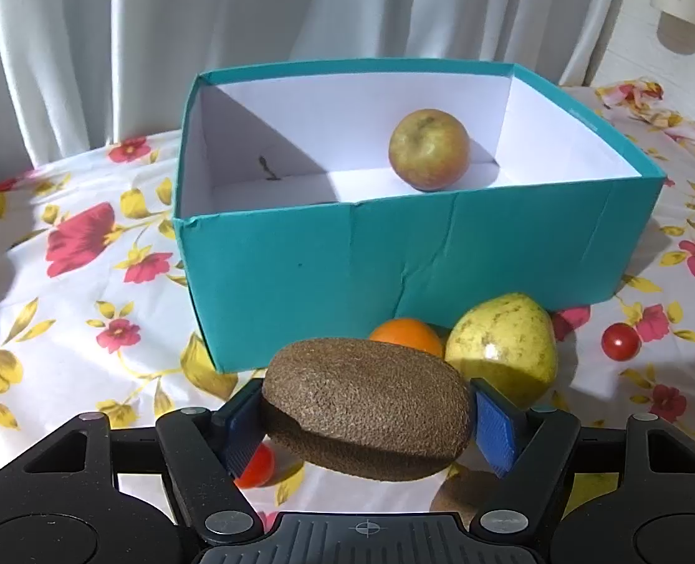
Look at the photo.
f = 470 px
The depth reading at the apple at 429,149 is 14.2 inches.
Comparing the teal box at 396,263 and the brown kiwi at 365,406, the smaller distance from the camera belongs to the brown kiwi.
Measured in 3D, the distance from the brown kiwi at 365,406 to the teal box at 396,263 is 4.6 inches.
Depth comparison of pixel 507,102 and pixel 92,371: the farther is pixel 507,102.
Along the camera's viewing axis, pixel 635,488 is 2.5 inches out.
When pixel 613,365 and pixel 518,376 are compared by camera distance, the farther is pixel 613,365.
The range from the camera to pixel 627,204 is 9.5 inches.
